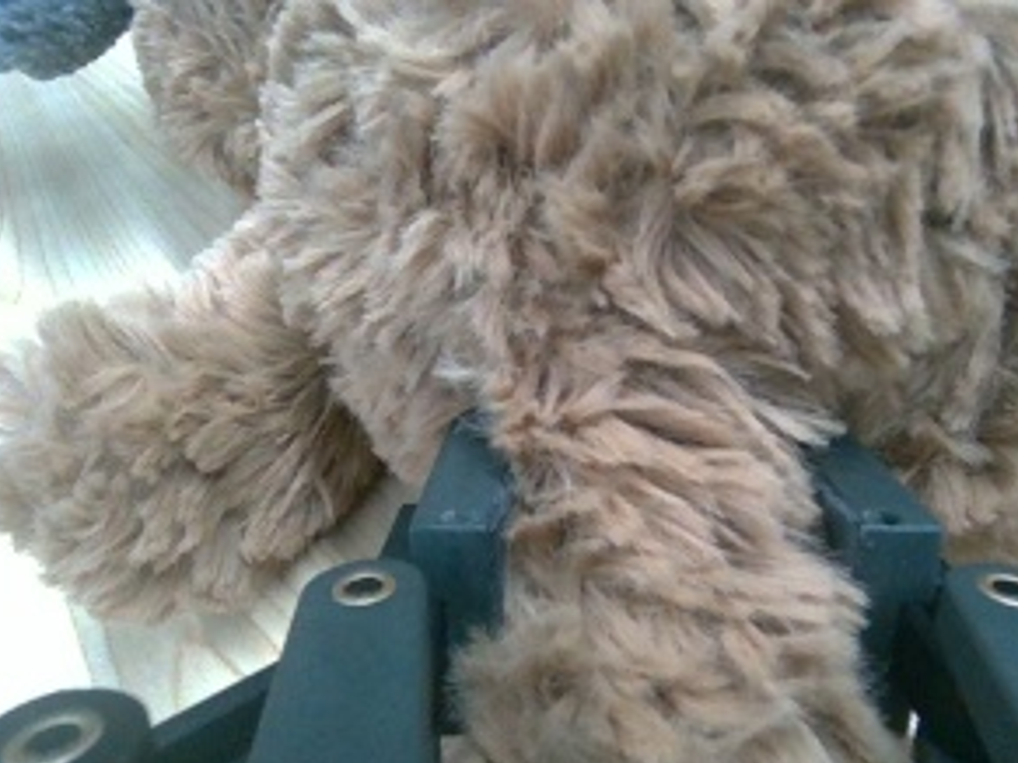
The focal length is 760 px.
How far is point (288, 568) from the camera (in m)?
0.143
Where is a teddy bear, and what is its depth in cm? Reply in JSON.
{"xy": [704, 236], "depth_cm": 7.8}
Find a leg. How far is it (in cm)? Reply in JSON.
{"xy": [176, 460], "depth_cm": 12.4}
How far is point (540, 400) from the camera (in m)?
0.079
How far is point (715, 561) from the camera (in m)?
0.071
